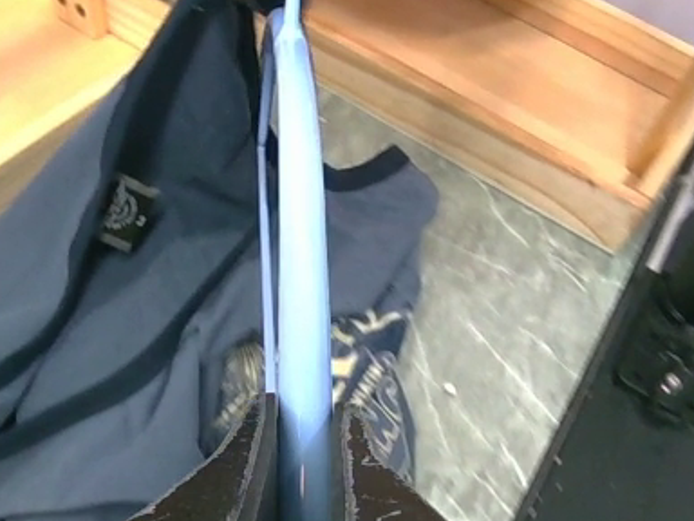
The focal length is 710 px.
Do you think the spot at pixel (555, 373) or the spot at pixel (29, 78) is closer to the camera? spot at pixel (555, 373)
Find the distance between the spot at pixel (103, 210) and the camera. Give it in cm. 38.7
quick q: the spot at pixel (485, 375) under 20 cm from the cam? nope
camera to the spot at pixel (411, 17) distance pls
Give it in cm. 70.0
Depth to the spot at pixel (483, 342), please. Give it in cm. 49.0
